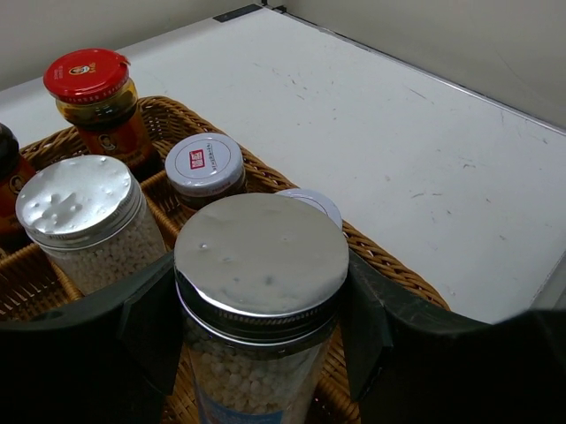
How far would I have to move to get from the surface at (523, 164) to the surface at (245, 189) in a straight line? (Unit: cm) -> 34.7 centimeters.
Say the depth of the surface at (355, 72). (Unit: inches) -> 21.7 inches.
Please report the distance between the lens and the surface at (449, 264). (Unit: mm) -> 329 millimeters.
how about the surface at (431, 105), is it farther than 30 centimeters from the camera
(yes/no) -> Yes.
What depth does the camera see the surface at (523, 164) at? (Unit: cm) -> 41.4 centimeters.
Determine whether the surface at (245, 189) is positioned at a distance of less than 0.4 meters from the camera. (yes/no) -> Yes.
